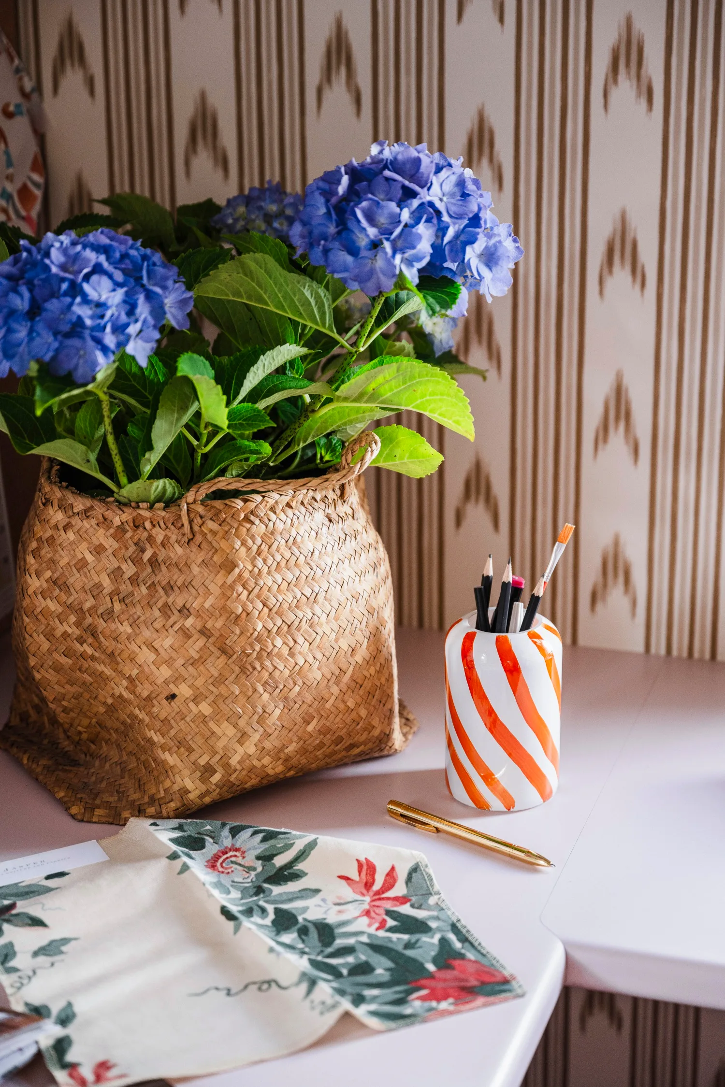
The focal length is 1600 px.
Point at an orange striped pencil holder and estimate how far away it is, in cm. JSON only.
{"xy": [502, 714], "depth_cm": 113.8}
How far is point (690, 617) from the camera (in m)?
1.435
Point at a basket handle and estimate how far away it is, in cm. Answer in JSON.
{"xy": [289, 485], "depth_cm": 113.2}
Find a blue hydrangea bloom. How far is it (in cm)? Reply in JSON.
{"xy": [404, 223], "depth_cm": 103.0}
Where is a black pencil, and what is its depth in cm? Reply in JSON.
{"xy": [502, 603], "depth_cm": 116.4}
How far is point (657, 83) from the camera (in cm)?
132.6
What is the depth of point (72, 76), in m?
1.494
